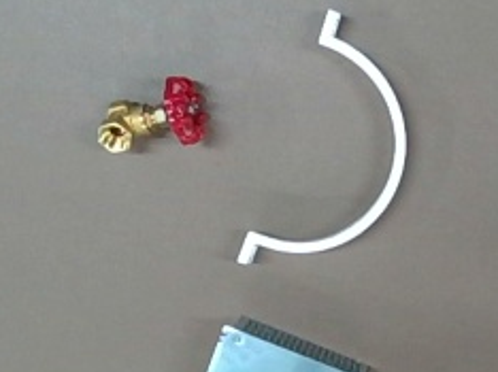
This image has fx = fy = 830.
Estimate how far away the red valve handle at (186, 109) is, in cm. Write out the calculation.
Physical size: about 4.8 cm
Edge pixels: (186, 77), (186, 143)
Apparent size = 143 - 77 = 66 px
Depth = focal length * physical size / apparent size = 830 * 4.8 / 66 = 60.4 cm
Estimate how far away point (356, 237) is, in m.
0.64
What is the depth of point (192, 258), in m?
0.65
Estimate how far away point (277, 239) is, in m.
0.64
